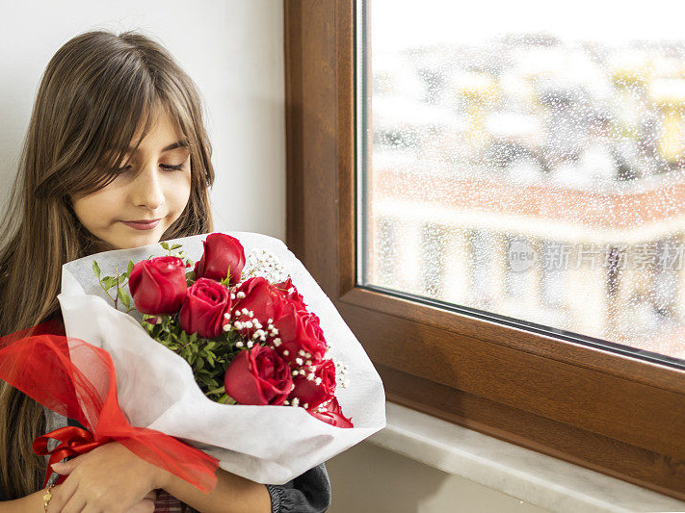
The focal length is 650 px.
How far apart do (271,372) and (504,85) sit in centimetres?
60

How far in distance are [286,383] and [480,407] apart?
1.66 ft

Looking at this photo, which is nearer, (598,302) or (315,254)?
(598,302)

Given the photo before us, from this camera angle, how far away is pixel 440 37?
1072 mm

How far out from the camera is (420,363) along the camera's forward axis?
3.76 ft

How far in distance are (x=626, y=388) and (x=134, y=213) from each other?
72cm

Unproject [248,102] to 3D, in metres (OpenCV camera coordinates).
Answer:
(-0.18, -0.29, 1.23)

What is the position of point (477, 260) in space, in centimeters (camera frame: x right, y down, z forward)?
(22, 1, 108)

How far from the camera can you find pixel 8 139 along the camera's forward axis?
98 centimetres

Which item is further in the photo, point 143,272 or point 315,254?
point 315,254

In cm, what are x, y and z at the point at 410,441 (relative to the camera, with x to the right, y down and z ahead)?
(11, 30, 107)

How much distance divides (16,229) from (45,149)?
7.3 inches

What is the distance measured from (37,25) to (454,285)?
77 centimetres

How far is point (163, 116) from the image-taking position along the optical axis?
88 cm

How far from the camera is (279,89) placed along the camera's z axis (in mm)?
1283

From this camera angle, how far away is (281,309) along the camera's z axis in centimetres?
73

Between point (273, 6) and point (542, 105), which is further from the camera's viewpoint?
point (273, 6)

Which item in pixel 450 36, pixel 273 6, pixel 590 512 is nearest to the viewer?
pixel 590 512

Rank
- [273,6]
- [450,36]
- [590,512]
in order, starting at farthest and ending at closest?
[273,6] > [450,36] > [590,512]

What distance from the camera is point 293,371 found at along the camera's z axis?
0.72 metres

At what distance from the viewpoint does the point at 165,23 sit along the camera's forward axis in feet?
3.62

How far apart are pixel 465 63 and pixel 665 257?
424mm

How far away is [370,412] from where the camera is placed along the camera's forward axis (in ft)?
2.90
